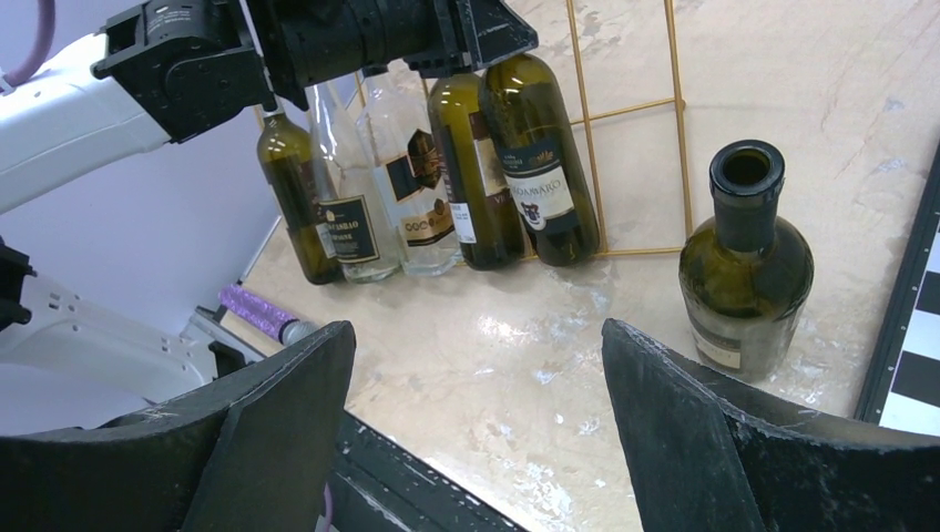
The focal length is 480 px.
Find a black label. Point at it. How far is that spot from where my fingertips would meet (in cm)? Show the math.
Where the fingertips would meet: at (472, 358), depth ≈ 14.8 cm
Black label: at (347, 213), depth ≈ 56.9 cm
Forward = object depth − fingertip depth = 56.9 − 14.8 = 42.1 cm
Right of the fingertips ≈ -15.4 cm
Down from the fingertips ≈ -9.6 cm
Straight-line distance = √(forward² + right² + down²) = √(42.1² + (-15.4)² + (-9.6)²) = 45.8 cm
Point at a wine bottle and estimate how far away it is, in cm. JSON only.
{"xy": [285, 157], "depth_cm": 59.2}
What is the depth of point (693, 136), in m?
0.547
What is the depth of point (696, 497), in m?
0.083
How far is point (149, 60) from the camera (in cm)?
26.9
